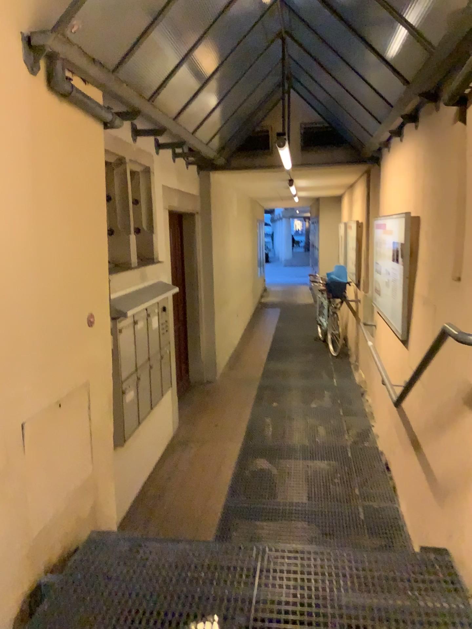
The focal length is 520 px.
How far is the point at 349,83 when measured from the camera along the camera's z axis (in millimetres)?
3840

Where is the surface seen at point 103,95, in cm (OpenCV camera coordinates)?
(-67, -108, 266)

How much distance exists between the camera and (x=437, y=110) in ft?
9.34

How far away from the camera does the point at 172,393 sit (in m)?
4.84

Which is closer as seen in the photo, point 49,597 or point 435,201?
point 49,597

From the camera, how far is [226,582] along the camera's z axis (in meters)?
2.14

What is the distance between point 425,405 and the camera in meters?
2.94

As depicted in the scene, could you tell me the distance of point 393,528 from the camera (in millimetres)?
3305

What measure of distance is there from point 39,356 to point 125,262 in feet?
5.68

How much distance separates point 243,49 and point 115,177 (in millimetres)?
1292

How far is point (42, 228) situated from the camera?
214 cm

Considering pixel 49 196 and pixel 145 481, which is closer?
pixel 49 196

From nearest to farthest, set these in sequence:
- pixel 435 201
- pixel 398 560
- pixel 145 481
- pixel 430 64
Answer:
pixel 398 560, pixel 430 64, pixel 435 201, pixel 145 481

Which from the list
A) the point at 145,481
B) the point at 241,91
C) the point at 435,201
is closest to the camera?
the point at 435,201

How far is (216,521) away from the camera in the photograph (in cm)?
344

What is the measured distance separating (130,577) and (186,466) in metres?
2.08

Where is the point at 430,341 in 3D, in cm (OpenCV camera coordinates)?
(106, 19, 284)

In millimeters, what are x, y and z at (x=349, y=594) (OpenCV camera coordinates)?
(446, 1123, 2037)

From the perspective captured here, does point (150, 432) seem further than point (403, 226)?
Yes

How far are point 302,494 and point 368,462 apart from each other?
0.75 metres

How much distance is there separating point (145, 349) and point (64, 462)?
149 centimetres

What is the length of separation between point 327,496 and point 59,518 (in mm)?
2064

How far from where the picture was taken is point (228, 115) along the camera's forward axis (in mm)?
4766
